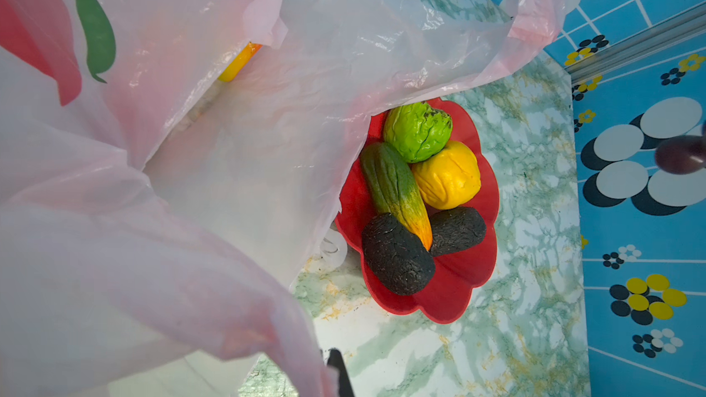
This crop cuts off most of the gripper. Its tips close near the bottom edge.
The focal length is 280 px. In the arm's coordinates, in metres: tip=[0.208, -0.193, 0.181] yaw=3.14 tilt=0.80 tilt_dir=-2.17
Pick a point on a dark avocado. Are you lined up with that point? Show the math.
Dark avocado: at (399, 260)
Spot straight below the gripper: (221, 298)
Gap right in the picture ≈ 0.146 m
Gap up in the picture ≈ 0.029 m
Picture right, in the arm's axes = (cos(yaw), sin(yaw)) = (cos(3.14), sin(3.14)) = (-1.000, 0.002)
Picture up, in the arm's axes = (-sin(yaw), cos(yaw)) = (-0.002, -1.000)
Move = gap right · picture right + gap up · picture up = 0.146 · (-1.000, 0.002) + 0.029 · (-0.002, -1.000) = (-0.146, -0.029) m
New position = tip + move = (0.208, -0.193) + (-0.146, -0.029) = (0.062, -0.222) m
Length of the move = √((-0.146)² + (-0.029)²) = 0.149 m
Lined up (within 0.02 m)? 0.149 ≥ 0.02, so no
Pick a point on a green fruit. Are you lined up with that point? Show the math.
Green fruit: at (419, 127)
Spot straight below the gripper: (221, 298)
Gap right in the picture ≈ 0.179 m
Gap up in the picture ≈ 0.158 m
Picture right, in the arm's axes = (cos(yaw), sin(yaw)) = (cos(3.14), sin(3.14)) = (-1.000, 0.002)
Picture up, in the arm's axes = (-sin(yaw), cos(yaw)) = (-0.002, -1.000)
Move = gap right · picture right + gap up · picture up = 0.179 · (-1.000, 0.002) + 0.158 · (-0.002, -1.000) = (-0.179, -0.158) m
New position = tip + move = (0.208, -0.193) + (-0.179, -0.158) = (0.029, -0.351) m
Length of the move = √((-0.179)² + (-0.158)²) = 0.239 m
Lined up (within 0.02 m)? 0.239 ≥ 0.02, so no
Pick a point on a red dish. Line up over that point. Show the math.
Red dish: at (463, 271)
Spot straight below the gripper: (221, 298)
Gap right in the picture ≈ 0.275 m
Gap up in the picture ≈ 0.015 m
Picture right, in the arm's axes = (cos(yaw), sin(yaw)) = (cos(3.14), sin(3.14)) = (-1.000, 0.002)
Picture up, in the arm's axes = (-sin(yaw), cos(yaw)) = (-0.002, -1.000)
Move = gap right · picture right + gap up · picture up = 0.275 · (-1.000, 0.002) + 0.015 · (-0.002, -1.000) = (-0.275, -0.014) m
New position = tip + move = (0.208, -0.193) + (-0.275, -0.014) = (-0.067, -0.207) m
Length of the move = √((-0.275)² + (-0.014)²) = 0.275 m
Lined up before moving (within 0.02 m)? 0.275 ≥ 0.02, so no
